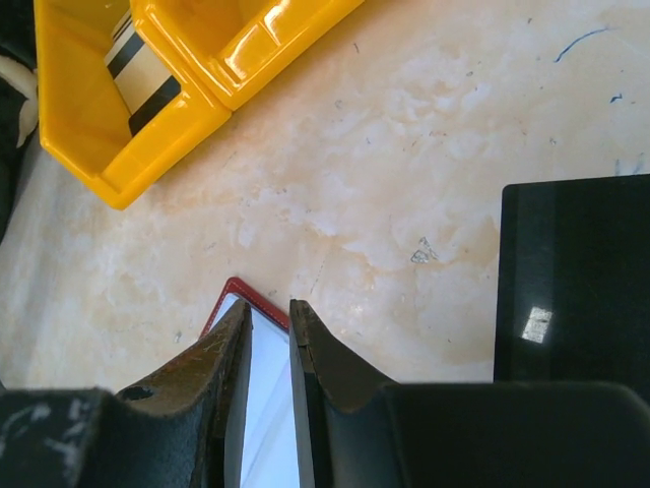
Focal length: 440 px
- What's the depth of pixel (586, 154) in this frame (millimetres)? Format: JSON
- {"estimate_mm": 170}
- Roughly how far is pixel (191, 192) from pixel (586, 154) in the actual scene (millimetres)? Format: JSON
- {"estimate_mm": 228}
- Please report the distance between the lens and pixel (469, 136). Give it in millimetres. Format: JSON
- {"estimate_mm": 195}
